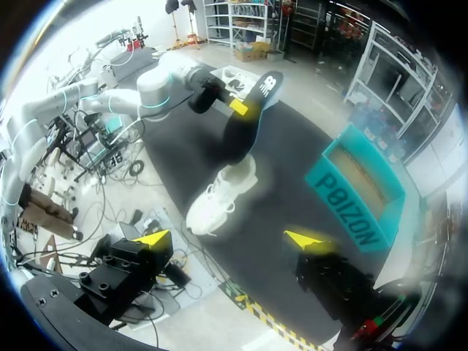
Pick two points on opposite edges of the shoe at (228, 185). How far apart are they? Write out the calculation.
Actual size ≈ 27.6 cm
Edge pixels: (193, 233), (251, 157)
Apparent size = sqrt((251 - 193)^2 + (233 - 157)^2) = 96 px
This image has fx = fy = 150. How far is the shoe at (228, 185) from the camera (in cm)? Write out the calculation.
Distance = focal length * actual size / apparent size = 150 * 27.6 / 96 = 43.1 cm
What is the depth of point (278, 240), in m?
0.433
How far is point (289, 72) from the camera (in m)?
2.425
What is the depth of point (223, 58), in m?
2.748
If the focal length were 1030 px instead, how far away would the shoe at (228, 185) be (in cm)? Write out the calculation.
Distance = focal length * actual size / apparent size = 1030 * 27.6 / 96 = 296.1 cm
